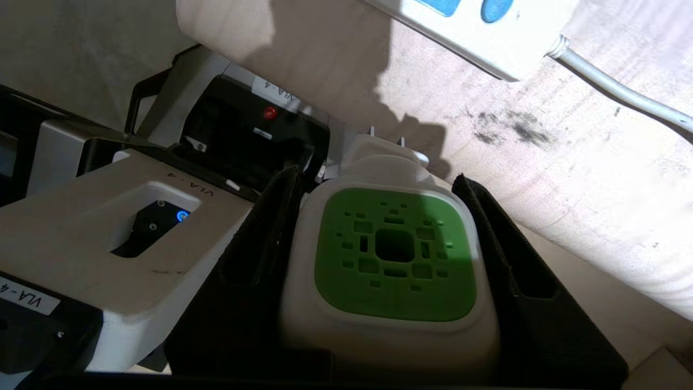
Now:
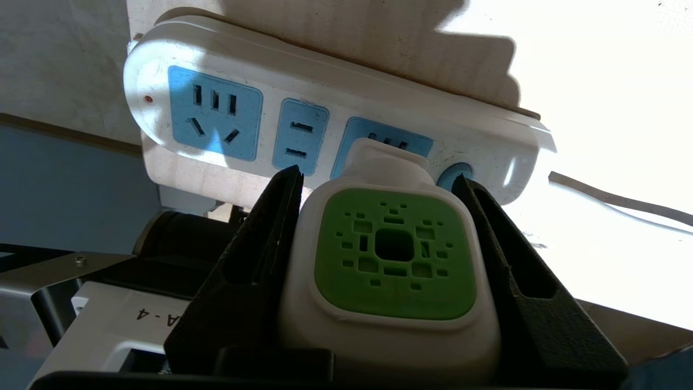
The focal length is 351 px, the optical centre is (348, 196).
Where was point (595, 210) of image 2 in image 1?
[599, 92]
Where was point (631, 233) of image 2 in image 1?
[630, 125]
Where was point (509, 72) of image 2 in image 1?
out of view
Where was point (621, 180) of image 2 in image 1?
[622, 58]
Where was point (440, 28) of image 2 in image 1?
out of view
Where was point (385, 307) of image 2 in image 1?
on the gripper
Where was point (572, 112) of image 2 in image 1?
out of view
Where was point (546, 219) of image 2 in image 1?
[556, 97]
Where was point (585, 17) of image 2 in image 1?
out of view
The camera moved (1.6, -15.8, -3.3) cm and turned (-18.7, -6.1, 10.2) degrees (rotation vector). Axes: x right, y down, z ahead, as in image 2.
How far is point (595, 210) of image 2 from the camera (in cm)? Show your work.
Match in image 1: (599, 92)
Lens distortion: small
Without the rotation = (599, 92) rotated by (18.7, 6.1, -10.2) degrees = (682, -136)
Disparity in y = -136 - 210 = -346 px
Pixels from centre = -136 - 196 = -332 px
Depth = (focal length × move down - pixels from centre × move ahead) / disparity = (351 × (-15.8) - (-332) × (-3.3)) / (-346) = (-5545.8 - 1095.6) / (-346) = -6641.4 / (-346) = 19.2 cm
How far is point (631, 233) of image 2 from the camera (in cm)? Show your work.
Match in image 1: (630, 125)
Lens distortion: small
Without the rotation = (630, 125) rotated by (18.7, 6.1, -10.2) degrees = (722, -96)
Disparity in y = -96 - 233 = -329 px
Pixels from centre = -96 - 196 = -292 px
Depth = (focal length × move down - pixels from centre × move ahead) / disparity = (351 × (-15.8) - (-292) × (-3.3)) / (-329) = (-5545.8 - 963.6) / (-329) = -6509.4 / (-329) = 19.8 cm
